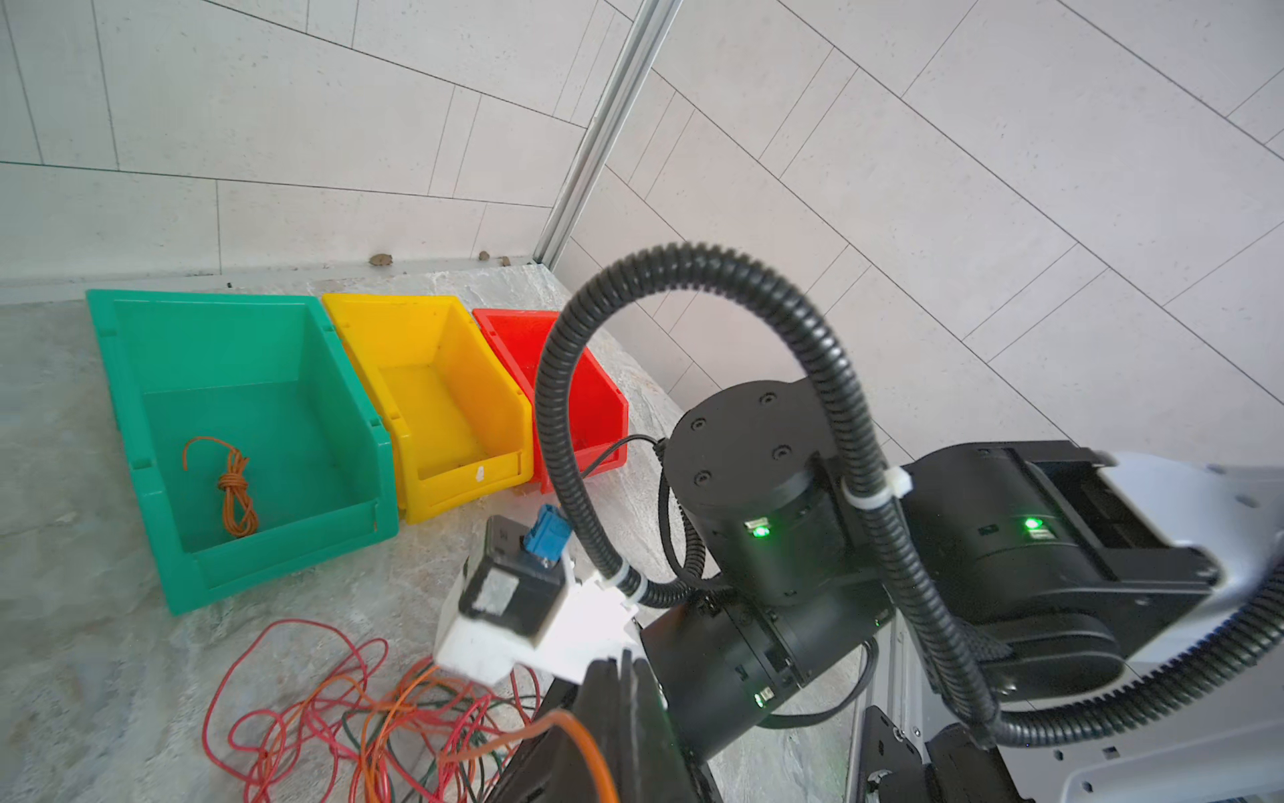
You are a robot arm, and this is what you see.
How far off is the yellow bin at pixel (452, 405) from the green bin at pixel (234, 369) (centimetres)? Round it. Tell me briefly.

I'd say 17 centimeters.

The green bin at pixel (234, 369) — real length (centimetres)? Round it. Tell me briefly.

About 18 centimeters.

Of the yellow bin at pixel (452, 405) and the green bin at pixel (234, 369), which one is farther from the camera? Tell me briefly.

The yellow bin is deeper.

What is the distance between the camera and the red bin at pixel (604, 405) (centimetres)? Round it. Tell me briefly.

Somewhere near 49 centimeters.

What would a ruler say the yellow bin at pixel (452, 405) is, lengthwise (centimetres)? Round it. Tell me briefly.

That's around 18 centimeters.

